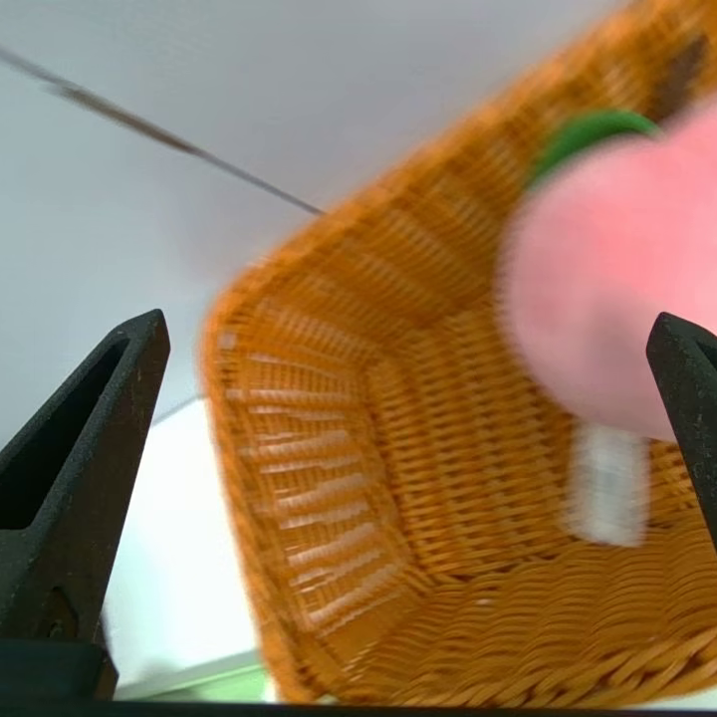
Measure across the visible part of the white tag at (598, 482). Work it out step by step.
Physical size ≈ 3.0 cm
Edges: (571, 481), (648, 486)
Size in the image = √((648 - 571)² + (486 - 481)²) = 77 px
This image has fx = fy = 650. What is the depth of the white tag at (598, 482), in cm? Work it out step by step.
Depth = focal length · physical size / size in the image = 650 · 3.0 / 77 = 25.3 cm
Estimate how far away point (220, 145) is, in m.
0.225
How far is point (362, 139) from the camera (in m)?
0.239
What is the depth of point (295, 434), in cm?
30.7
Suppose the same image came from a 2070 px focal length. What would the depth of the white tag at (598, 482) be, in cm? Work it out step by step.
Depth = focal length · physical size / size in the image = 2070 · 3.0 / 77 = 80.6 cm
